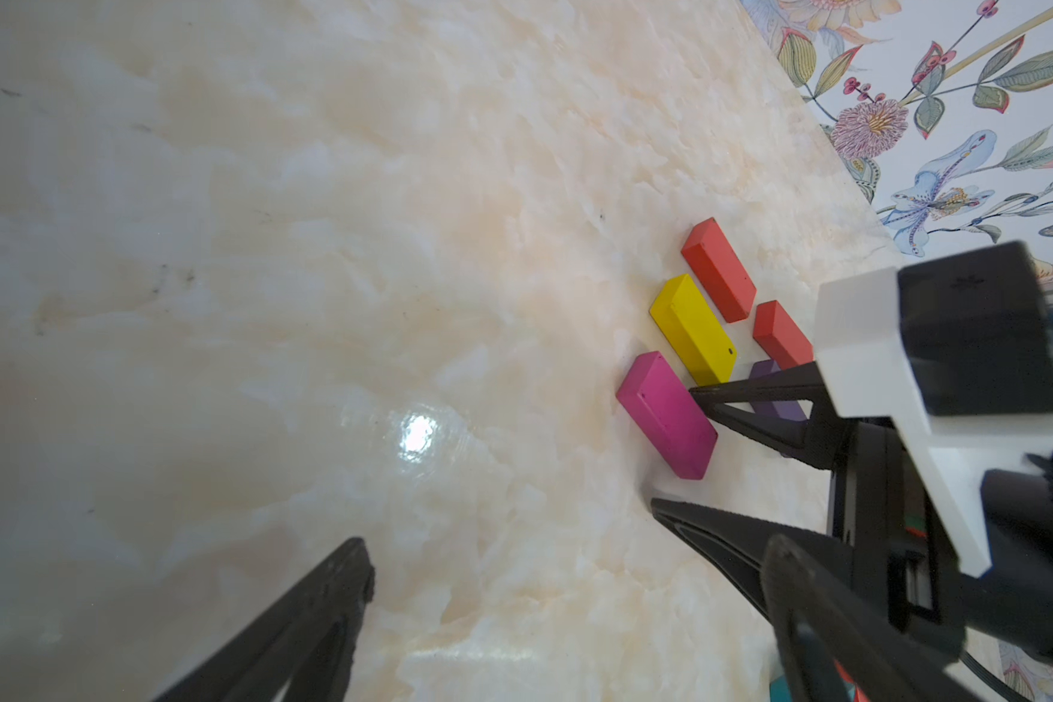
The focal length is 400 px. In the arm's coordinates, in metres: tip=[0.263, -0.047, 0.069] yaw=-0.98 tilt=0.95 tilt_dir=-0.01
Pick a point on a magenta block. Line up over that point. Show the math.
Magenta block: at (653, 396)
Going straight down, the gripper lands at: (463, 526)
Offset right in the image ~ 0.084 m
Offset up in the image ~ 0.047 m
Image right, in the arm's axes = (cos(yaw), sin(yaw)) = (cos(-0.98), sin(-0.98)) = (0.557, -0.830)
Image up, in the arm's axes = (-sin(yaw), cos(yaw)) = (0.830, 0.557)
Move = offset right * image right + offset up * image up = 0.084 * (0.557, -0.830) + 0.047 * (0.830, 0.557) = (0.086, -0.044) m
Target = tip + move = (0.263, -0.047) + (0.086, -0.044) = (0.349, -0.091) m
Length of the move = sqrt(0.086**2 + (-0.044)**2) = 0.097 m
Already lined up (within 0.02 m)? 0.097 >= 0.02, so no
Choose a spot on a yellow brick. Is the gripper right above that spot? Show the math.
Yellow brick: at (680, 311)
Going straight down, the gripper lands at: (463, 526)
Offset right in the image ~ 0.111 m
Offset up in the image ~ 0.093 m
Image right, in the arm's axes = (cos(yaw), sin(yaw)) = (cos(-0.98), sin(-0.98)) = (0.557, -0.830)
Image up, in the arm's axes = (-sin(yaw), cos(yaw)) = (0.830, 0.557)
Move = offset right * image right + offset up * image up = 0.111 * (0.557, -0.830) + 0.093 * (0.830, 0.557) = (0.139, -0.040) m
Target = tip + move = (0.263, -0.047) + (0.139, -0.040) = (0.402, -0.087) m
Length of the move = sqrt(0.139**2 + (-0.040)**2) = 0.145 m
Lined up (within 0.02 m)? 0.145 >= 0.02, so no
